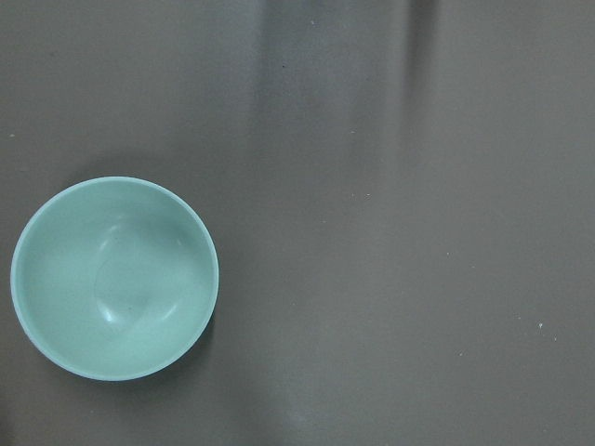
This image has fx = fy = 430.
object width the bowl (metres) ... 0.134
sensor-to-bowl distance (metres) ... 0.332
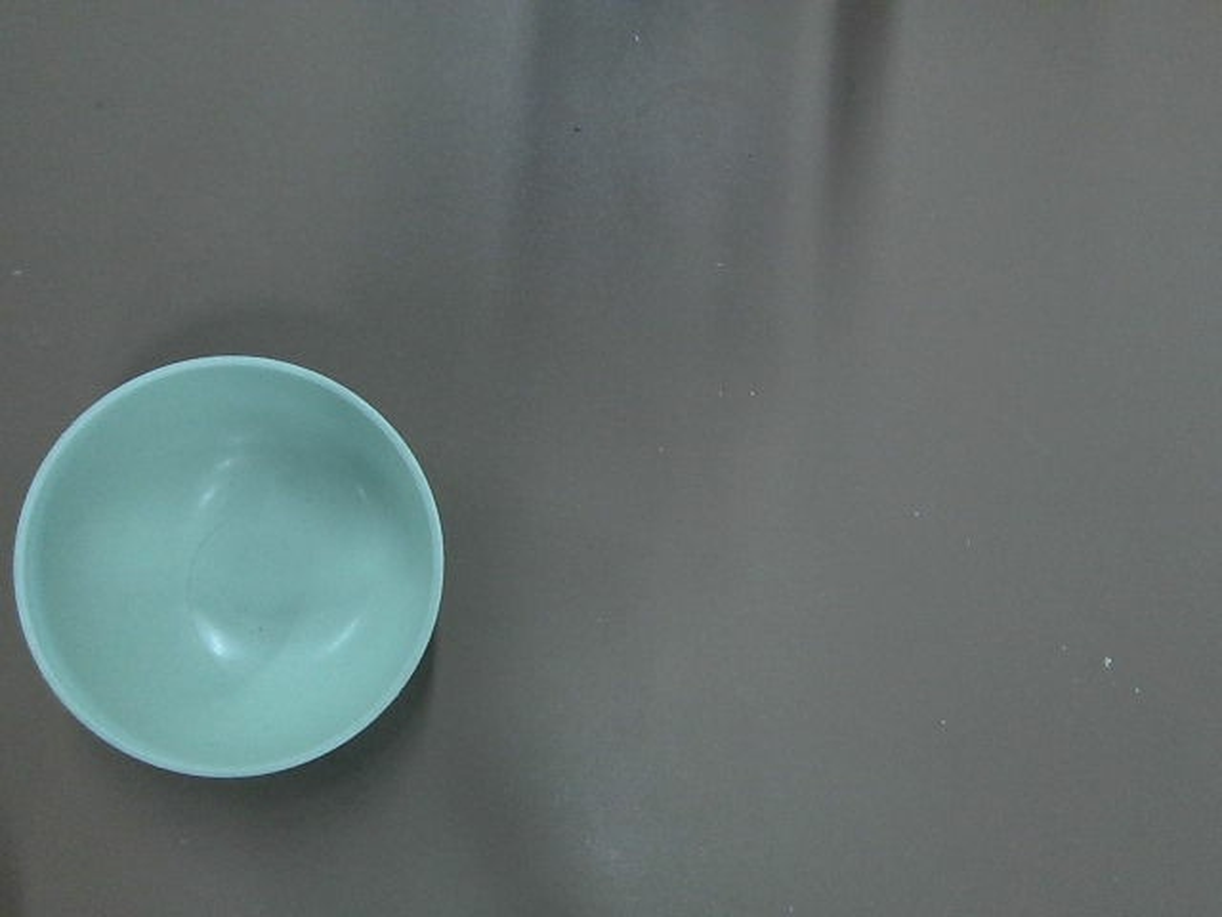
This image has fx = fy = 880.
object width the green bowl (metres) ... 0.134
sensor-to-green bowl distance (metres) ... 0.331
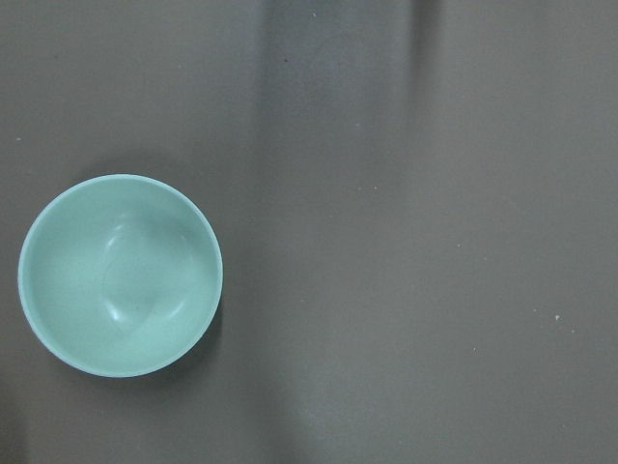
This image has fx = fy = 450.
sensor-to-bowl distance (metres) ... 0.346
